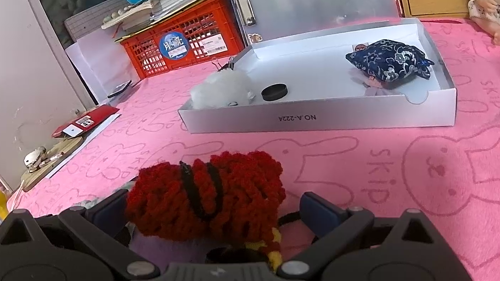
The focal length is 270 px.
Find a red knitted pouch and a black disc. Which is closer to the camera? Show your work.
Red knitted pouch: pixel (208, 190), depth ≈ 12.0 cm
Black disc: pixel (274, 92), depth ≈ 32.9 cm
Compare the depths: 12.0 < 32.9
Closer to the camera: red knitted pouch
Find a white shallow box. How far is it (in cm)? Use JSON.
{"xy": [321, 118], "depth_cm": 22.8}
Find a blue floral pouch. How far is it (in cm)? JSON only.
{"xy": [387, 65], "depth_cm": 20.7}
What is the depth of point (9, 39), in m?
0.492
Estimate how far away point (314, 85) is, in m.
0.309
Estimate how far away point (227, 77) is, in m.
0.338
